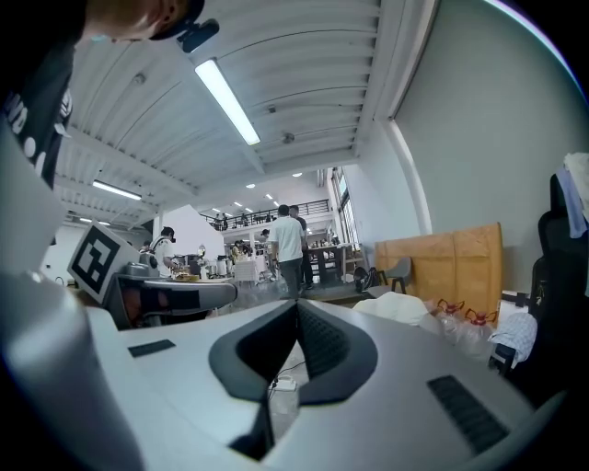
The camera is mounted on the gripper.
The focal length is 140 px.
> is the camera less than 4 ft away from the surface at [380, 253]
nope
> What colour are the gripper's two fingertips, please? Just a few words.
Black or dark grey.
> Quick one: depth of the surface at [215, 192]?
9.7 ft
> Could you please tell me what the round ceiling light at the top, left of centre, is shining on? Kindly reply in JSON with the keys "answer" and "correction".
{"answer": null, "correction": "The ceiling light at the top, left of centre, is a long straight strip rather than round, and I can't tell what in particular it is shining on."}
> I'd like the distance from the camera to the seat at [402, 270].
4.5 ft
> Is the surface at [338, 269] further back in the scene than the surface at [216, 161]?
yep
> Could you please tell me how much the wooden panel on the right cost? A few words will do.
Sorry, the photo can't show that.
